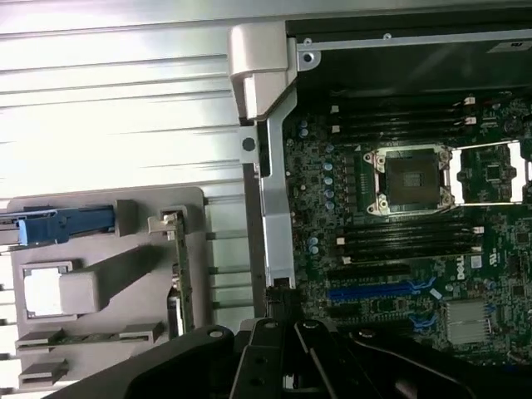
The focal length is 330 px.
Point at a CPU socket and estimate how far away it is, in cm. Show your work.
Position in the image: (411, 172)
Opposite edges: (374, 181), (448, 177)
Apparent size = sqrt((448 - 374)**2 + (181 - 177)**2) = 74 px
Actual size ~ 8.1 cm
Distance from the camera = focal length * actual size / apparent size = 330 * 8.1 / 74 = 36.1 cm
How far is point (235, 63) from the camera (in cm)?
20.2
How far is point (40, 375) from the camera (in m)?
0.345
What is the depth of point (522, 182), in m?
0.306
